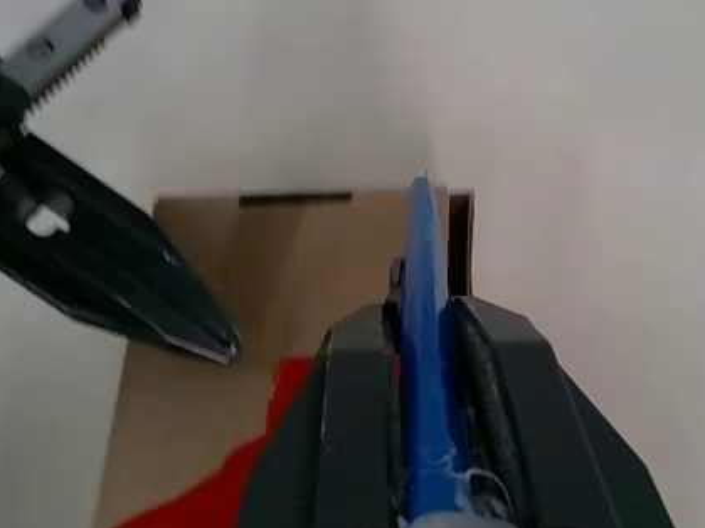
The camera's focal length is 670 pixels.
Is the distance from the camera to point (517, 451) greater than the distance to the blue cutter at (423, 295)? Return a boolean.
false
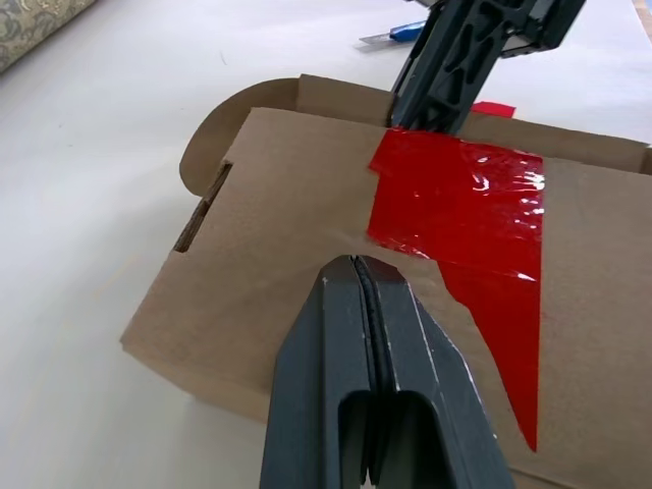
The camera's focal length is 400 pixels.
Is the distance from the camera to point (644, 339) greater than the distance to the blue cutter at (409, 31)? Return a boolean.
false
